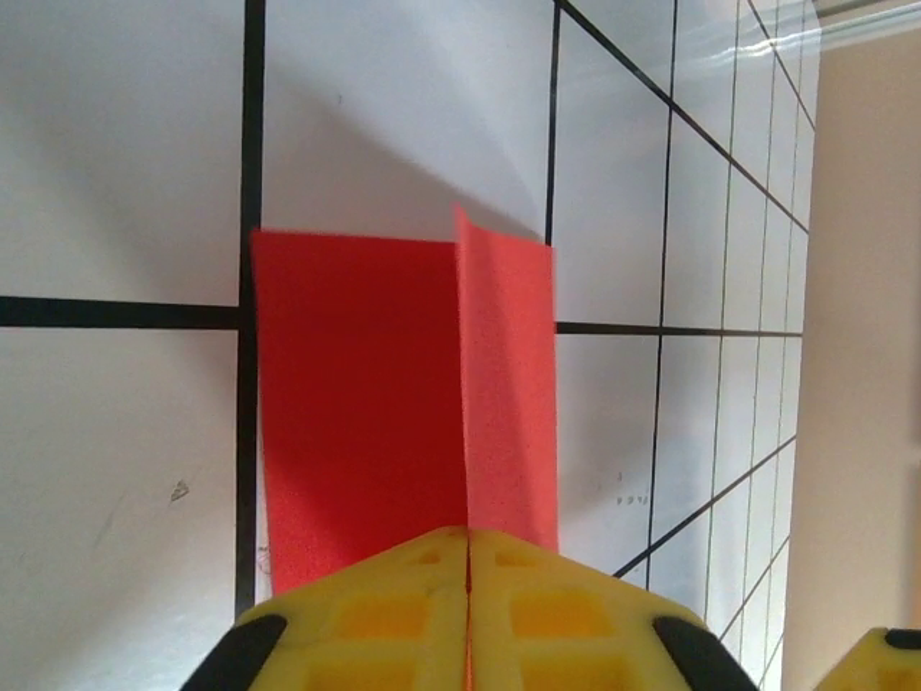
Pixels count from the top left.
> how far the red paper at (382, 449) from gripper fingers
1.4 in
